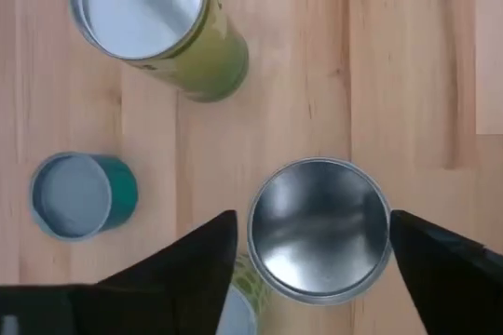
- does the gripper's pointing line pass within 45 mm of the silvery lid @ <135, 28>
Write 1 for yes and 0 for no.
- 0
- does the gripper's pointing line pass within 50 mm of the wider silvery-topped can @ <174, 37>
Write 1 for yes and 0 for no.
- 0
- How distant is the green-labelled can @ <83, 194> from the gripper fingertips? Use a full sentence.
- The gap from the gripper tips to the green-labelled can @ <83, 194> is around 198 mm.
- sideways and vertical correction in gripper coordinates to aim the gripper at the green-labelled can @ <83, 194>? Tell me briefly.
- Shift 164 mm to the left and 39 mm down.
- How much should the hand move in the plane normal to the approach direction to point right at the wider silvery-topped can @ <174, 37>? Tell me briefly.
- Move 65 mm to the left and 64 mm up.
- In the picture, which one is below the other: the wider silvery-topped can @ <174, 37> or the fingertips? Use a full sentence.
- The fingertips appear below the wider silvery-topped can @ <174, 37> in the picture.
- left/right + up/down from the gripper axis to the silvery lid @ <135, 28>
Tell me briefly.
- You'd move 85 mm to the left and 69 mm up.
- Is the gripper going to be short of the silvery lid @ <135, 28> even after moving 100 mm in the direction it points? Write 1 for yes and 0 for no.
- 0
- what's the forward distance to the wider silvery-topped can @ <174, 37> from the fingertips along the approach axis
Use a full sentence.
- Projected onto the approach axis, the distance from the fingertips to the wider silvery-topped can @ <174, 37> comes to 59 mm.
